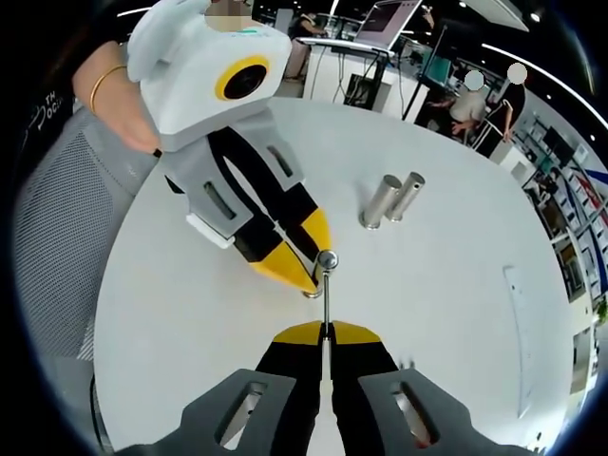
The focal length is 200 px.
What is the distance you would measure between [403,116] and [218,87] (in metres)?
2.075

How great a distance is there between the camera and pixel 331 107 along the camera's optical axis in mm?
409

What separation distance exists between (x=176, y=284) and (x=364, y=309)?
174 mm

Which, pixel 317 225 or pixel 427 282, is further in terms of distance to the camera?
pixel 427 282

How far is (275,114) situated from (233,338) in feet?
1.256

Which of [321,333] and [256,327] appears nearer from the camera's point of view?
[321,333]

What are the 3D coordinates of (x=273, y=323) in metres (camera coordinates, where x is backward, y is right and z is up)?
(-0.150, -0.036, -0.074)

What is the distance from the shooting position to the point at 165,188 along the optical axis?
8.01 inches

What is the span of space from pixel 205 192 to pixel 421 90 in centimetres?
218.6

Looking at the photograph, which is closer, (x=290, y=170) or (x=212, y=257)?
(x=290, y=170)

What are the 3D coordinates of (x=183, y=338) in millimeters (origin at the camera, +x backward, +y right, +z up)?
(-124, -111, -89)

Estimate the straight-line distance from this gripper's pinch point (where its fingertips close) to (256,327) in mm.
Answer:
58

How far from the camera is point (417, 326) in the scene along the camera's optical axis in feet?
0.543

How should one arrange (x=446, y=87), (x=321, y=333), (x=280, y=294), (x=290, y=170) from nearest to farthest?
(x=321, y=333), (x=290, y=170), (x=280, y=294), (x=446, y=87)

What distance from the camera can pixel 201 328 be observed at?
0.438 feet

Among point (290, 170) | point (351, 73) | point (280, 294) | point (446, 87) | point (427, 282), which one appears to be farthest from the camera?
point (351, 73)

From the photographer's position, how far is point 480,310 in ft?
0.603

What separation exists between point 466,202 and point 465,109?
2.210 metres

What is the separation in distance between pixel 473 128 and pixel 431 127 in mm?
576

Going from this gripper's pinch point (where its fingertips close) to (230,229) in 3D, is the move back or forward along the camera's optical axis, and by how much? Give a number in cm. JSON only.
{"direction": "back", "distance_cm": 2.2}

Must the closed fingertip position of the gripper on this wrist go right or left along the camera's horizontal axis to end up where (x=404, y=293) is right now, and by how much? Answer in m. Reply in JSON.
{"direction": "right", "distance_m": 0.084}

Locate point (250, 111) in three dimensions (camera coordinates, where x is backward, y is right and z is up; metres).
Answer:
(-0.105, -0.042, 0.076)

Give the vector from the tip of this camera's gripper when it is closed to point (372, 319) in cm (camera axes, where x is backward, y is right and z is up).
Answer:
(-3.9, 4.6, -1.7)

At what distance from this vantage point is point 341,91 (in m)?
1.540

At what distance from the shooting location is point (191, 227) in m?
0.182

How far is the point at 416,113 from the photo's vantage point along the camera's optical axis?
165.0 centimetres

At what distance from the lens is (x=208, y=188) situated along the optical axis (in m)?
0.099
